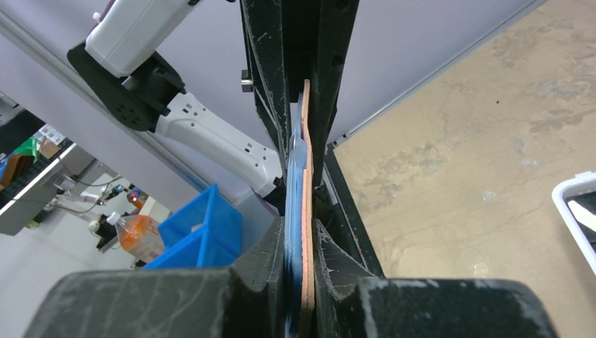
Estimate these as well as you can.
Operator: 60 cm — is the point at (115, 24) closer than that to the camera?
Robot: Yes.
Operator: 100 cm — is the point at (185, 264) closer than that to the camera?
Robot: Yes.
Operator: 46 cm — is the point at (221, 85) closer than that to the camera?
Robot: No.
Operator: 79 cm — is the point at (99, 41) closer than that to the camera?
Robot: Yes.
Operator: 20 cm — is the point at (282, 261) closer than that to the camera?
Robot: Yes.
